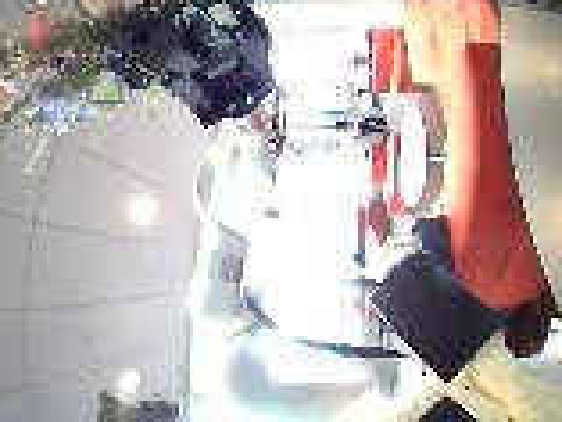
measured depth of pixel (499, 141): 0.741 meters
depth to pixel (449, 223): 1.026 meters
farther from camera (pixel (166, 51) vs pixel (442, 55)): pixel (442, 55)
